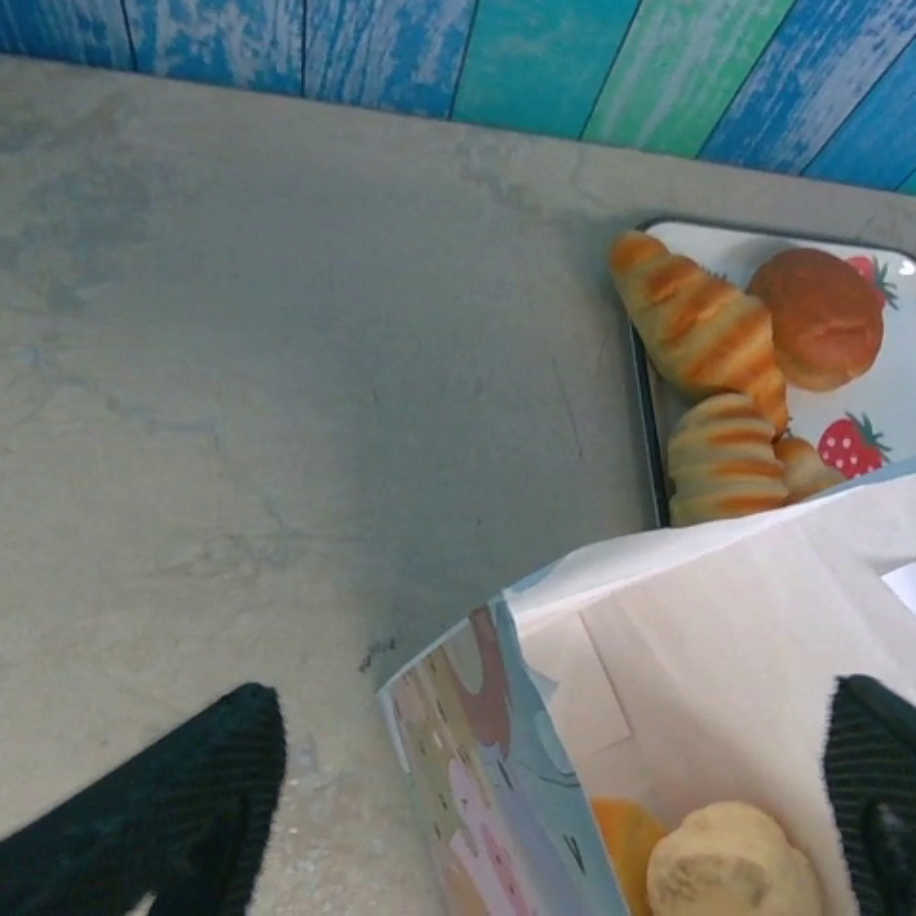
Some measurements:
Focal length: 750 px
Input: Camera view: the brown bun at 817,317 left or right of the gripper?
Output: right
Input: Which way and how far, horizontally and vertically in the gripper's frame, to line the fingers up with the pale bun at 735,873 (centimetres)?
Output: right by 6.6 and down by 18.3
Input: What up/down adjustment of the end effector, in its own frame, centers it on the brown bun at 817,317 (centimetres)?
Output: down by 5.7
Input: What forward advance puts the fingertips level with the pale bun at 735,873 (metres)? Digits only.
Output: 0.101
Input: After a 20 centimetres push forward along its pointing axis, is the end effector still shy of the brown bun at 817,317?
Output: yes
